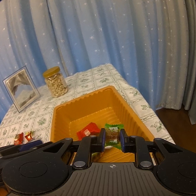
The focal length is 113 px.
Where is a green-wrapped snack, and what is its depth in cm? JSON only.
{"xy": [112, 132], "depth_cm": 13.0}
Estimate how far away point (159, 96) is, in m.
1.206
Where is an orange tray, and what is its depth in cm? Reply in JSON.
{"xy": [125, 104], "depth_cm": 28.5}
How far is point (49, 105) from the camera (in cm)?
48.2
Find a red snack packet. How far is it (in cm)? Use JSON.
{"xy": [88, 131], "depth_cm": 28.6}
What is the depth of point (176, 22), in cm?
69.4
